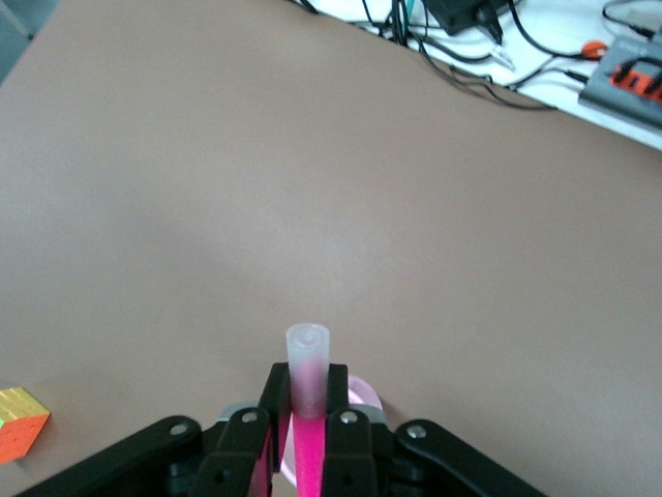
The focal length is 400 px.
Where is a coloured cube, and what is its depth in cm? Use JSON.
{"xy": [21, 420], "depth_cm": 46.3}
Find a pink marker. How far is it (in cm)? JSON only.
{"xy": [308, 409], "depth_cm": 15.4}
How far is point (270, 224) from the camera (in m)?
0.483
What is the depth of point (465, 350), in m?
0.411
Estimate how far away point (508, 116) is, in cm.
44.8
